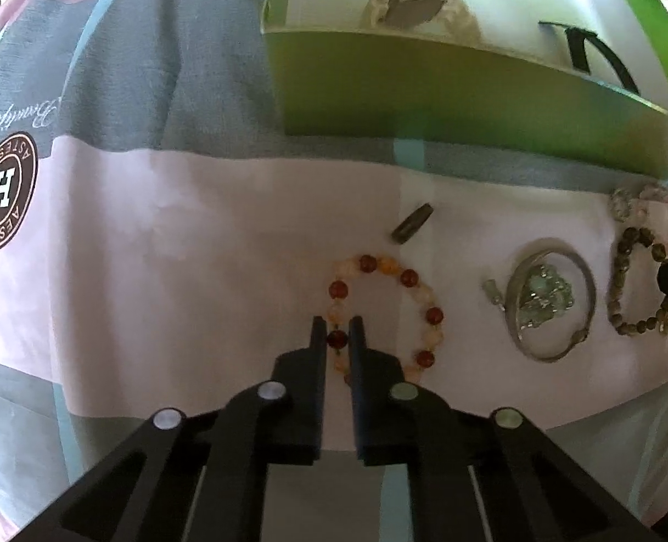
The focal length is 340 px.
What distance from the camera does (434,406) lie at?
0.07m

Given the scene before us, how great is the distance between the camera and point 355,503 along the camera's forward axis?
137mm

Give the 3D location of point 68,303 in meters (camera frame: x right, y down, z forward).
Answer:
(-0.130, 0.019, 0.128)

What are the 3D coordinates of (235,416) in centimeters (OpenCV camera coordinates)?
(-2.1, 3.2, 6.8)

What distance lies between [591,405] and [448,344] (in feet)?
0.36

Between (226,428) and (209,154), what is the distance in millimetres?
127

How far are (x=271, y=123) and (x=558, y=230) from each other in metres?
0.16

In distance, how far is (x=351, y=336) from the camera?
0.379ft

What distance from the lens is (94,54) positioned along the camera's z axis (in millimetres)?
134

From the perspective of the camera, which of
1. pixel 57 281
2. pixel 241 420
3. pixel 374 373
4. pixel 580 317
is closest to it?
pixel 241 420

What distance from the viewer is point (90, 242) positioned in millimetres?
137

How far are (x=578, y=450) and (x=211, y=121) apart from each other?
10.90 inches

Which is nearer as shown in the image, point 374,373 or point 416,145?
point 374,373

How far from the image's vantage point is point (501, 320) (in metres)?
0.15

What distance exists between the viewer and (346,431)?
141mm

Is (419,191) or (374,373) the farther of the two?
(419,191)

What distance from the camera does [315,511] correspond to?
0.14 m
